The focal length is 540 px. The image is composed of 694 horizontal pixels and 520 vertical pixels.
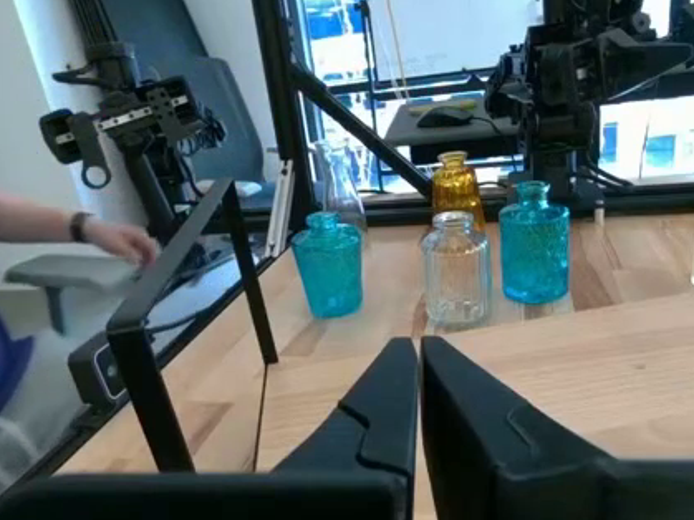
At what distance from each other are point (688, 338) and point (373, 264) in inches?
14.70

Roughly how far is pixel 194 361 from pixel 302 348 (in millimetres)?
99

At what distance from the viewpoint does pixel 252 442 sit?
1.235ft

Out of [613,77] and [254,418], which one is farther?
[613,77]

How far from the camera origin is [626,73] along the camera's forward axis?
48.6 centimetres

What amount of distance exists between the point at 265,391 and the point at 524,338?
0.582ft

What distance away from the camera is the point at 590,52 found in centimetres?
48.9

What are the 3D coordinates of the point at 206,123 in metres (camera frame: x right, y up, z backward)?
(-0.202, 0.197, -0.785)

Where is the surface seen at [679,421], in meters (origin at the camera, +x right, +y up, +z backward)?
(0.172, -0.083, -0.268)

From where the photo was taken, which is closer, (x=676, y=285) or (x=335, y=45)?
(x=676, y=285)

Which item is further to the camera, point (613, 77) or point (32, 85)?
point (32, 85)

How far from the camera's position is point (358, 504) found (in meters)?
0.034

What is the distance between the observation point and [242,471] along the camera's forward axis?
350 millimetres

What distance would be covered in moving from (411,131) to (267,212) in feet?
1.442

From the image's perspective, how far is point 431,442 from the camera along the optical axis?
0.288ft

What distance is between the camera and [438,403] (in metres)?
0.082

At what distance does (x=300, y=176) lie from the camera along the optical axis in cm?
78.8
